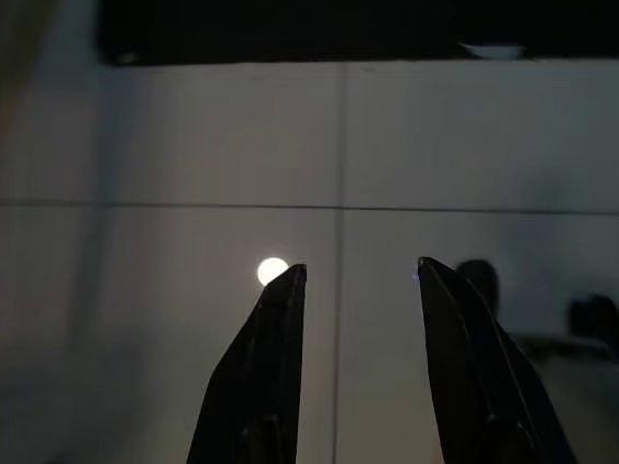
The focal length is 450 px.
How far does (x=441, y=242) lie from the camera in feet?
1.841

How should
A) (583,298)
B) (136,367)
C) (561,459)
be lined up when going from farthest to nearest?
1. (136,367)
2. (583,298)
3. (561,459)

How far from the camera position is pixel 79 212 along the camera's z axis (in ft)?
2.526

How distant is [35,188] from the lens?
0.786 m

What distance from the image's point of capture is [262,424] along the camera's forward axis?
0.069m

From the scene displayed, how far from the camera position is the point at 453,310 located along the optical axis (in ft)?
0.282

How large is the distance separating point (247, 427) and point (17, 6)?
3.115 ft

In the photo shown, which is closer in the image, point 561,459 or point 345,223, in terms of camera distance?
point 561,459

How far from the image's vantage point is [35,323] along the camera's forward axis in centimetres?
77.3

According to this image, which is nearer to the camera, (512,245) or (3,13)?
(512,245)

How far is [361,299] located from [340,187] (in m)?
0.146

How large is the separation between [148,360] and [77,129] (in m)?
0.398

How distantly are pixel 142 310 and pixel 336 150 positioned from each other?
1.308 ft

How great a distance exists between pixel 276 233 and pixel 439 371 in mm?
530

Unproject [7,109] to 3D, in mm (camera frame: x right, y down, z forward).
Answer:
(-510, -208, 796)

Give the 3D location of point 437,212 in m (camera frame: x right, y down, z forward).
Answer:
(0.160, -0.024, 0.563)

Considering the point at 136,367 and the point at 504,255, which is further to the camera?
the point at 136,367

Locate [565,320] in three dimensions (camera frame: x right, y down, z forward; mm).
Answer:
(304, 105, 530)

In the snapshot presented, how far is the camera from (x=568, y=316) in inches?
20.86

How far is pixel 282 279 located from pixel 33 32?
0.894 meters

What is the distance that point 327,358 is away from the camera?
0.591 meters

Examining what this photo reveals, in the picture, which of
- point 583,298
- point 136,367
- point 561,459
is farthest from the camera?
point 136,367

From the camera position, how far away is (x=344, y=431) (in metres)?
0.588
